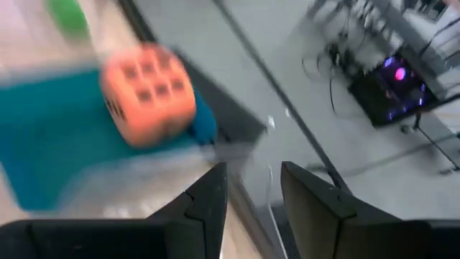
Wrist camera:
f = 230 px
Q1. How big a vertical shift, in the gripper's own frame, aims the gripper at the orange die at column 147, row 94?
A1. 7 millimeters up.

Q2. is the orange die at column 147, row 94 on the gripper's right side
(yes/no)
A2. No.

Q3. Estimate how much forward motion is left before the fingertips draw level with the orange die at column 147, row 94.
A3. 134 millimeters.

